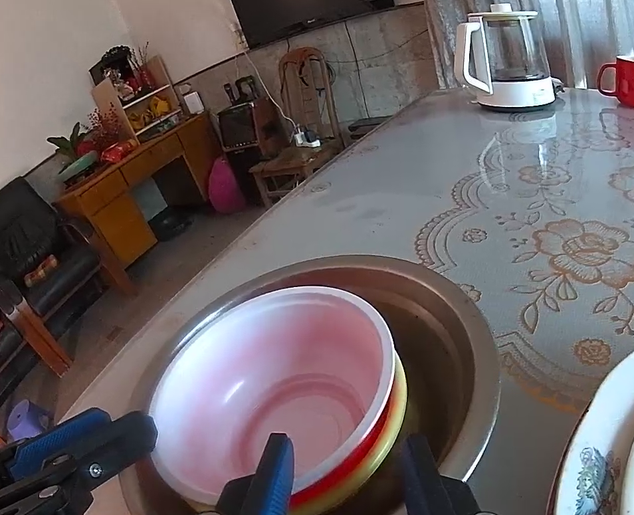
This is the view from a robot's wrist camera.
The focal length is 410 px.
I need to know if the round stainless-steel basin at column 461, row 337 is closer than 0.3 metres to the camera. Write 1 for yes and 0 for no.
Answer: 1
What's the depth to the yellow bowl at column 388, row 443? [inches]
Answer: 5.3 inches
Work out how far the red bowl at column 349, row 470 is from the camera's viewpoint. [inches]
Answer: 5.0 inches
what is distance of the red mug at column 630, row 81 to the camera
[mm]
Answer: 488 millimetres
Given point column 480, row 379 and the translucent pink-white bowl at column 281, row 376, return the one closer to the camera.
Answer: Point column 480, row 379
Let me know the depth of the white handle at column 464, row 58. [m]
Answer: 0.534 metres
